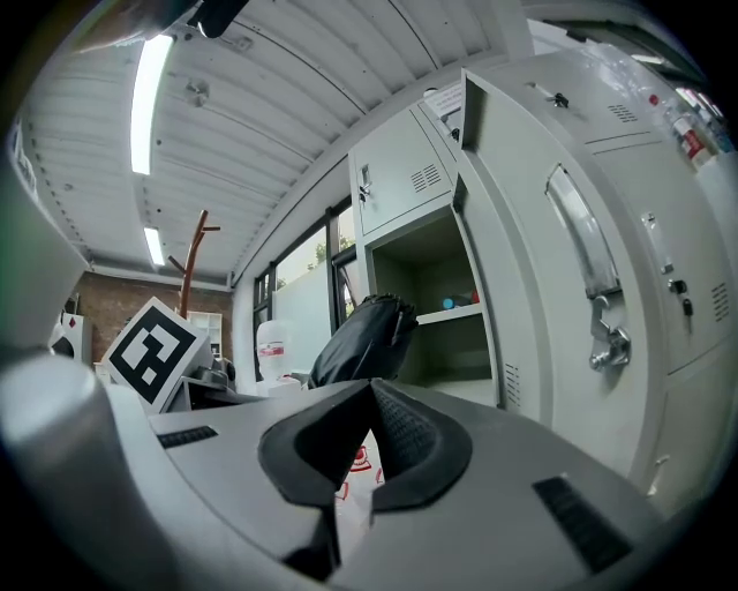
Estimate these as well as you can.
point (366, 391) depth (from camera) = 9.7 cm
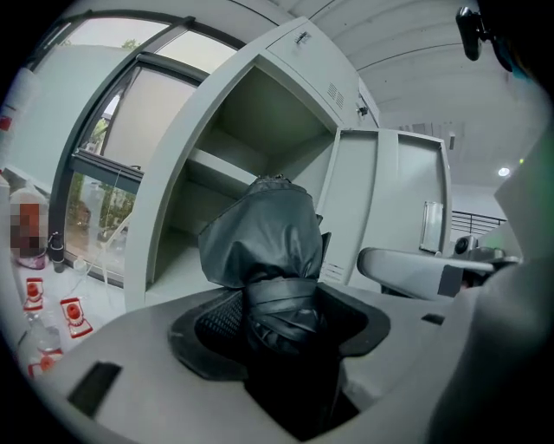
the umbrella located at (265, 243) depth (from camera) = 9.0 cm
